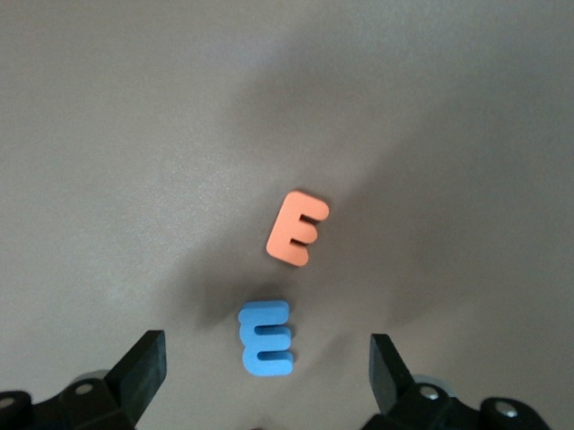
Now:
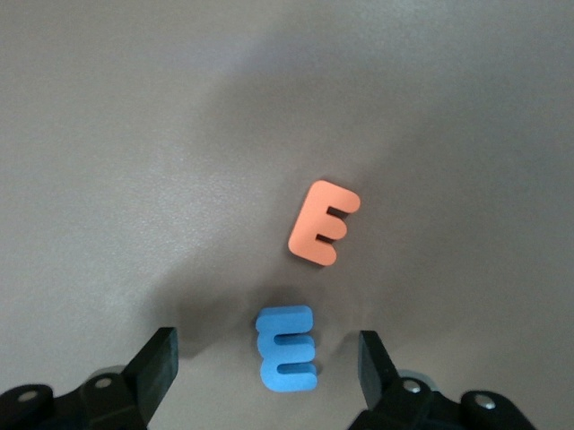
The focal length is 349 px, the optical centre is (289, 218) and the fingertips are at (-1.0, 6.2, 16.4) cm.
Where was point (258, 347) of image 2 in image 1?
[240, 336]
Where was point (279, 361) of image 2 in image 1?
[259, 349]
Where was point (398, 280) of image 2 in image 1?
[365, 279]
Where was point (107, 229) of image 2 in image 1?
[109, 232]
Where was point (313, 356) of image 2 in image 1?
[289, 345]
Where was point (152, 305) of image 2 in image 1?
[148, 298]
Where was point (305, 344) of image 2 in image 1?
[282, 334]
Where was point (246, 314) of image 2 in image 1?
[230, 308]
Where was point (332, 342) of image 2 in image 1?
[306, 332]
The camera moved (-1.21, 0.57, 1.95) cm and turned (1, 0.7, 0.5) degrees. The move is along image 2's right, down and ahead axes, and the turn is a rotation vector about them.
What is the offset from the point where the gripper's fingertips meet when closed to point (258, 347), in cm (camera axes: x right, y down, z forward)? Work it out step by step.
Match in image 1: (240, 336)
Lens distortion: small
Corrected for the turn = (240, 336) rotated by (-1, -0.7, -0.5) degrees = (236, 343)
Disparity in x = 236 - 258 = -22 px
Pixels from centre = 236 - 289 = -53 px
Depth = (focal length · move right - pixels from centre · move ahead) / disparity = (349 · (-1.21) - (-53) · 1.95) / (-22) = (-422.29 - (-103.35)) / (-22) = -318.94 / (-22) = 14.5 cm
Right of the camera = (x - centre x) · depth / focal length = (258 - 289) · 14.5 / 349 = -1.3 cm
Down from the camera = (y - centre y) · depth / focal length = (347 - 218) · 14.5 / 349 = 5.4 cm
Offset = (right, down, depth) - fingertips = (-1.3, 5.4, 14.5) - (-1.0, 6.2, 16.4) = (-0.3, -0.8, -1.9) cm
Would the fingertips close on that exact spot? maybe
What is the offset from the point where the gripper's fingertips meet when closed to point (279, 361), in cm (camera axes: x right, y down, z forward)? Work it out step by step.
Match in image 1: (259, 349)
Lens distortion: small
Corrected for the turn = (259, 349) rotated by (-1, -0.7, -0.5) degrees = (256, 356)
Disparity in x = 256 - 279 = -23 px
Pixels from centre = 256 - 289 = -33 px
Depth = (focal length · move right - pixels from centre · move ahead) / disparity = (349 · (-1.21) - (-33) · 1.95) / (-23) = (-422.29 - (-64.35)) / (-23) = -357.94 / (-23) = 15.6 cm
Right of the camera = (x - centre x) · depth / focal length = (279 - 289) · 15.6 / 349 = -0.4 cm
Down from the camera = (y - centre y) · depth / focal length = (361 - 218) · 15.6 / 349 = 6.4 cm
Offset = (right, down, depth) - fingertips = (-0.4, 6.4, 15.6) - (-1.0, 6.2, 16.4) = (0.6, 0.2, -0.8) cm
Would the fingertips close on that exact spot? yes
